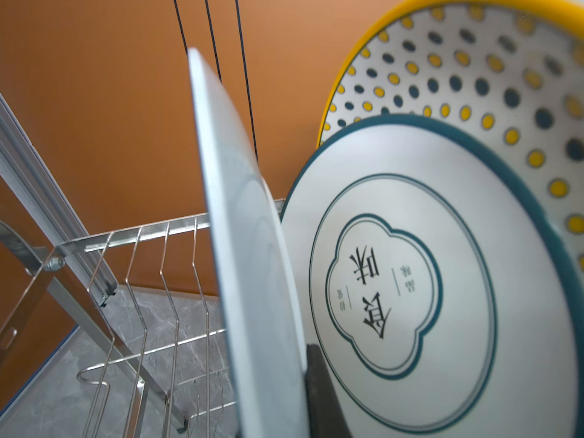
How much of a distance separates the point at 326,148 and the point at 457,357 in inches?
4.58

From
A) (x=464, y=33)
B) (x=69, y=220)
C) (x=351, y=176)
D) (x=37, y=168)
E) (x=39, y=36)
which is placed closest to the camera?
(x=464, y=33)

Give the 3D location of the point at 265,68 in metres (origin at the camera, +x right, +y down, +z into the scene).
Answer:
(-0.032, -0.174, 0.308)

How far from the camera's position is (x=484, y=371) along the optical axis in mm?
93

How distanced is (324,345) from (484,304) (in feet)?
0.323

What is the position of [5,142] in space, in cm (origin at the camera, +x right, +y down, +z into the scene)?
(-46.1, -11.6, 41.8)

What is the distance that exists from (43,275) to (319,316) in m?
0.199

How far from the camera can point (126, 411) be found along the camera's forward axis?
417 millimetres

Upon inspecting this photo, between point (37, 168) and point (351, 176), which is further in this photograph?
point (37, 168)

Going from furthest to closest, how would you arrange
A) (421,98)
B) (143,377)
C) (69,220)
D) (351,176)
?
(69,220) > (143,377) > (351,176) > (421,98)

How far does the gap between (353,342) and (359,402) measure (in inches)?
1.10

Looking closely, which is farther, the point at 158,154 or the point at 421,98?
the point at 158,154

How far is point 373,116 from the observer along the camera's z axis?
0.126 m

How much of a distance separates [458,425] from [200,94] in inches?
5.69

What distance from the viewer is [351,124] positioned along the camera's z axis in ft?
0.452

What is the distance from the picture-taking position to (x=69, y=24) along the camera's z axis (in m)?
0.320

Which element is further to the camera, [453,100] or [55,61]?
[55,61]

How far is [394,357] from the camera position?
125 millimetres

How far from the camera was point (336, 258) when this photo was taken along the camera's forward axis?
0.158 m

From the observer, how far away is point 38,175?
460 millimetres

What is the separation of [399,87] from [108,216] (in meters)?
0.572

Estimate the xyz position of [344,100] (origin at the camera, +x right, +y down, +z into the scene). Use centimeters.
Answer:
(3.1, -6.6, 14.7)

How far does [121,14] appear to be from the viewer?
30.3cm
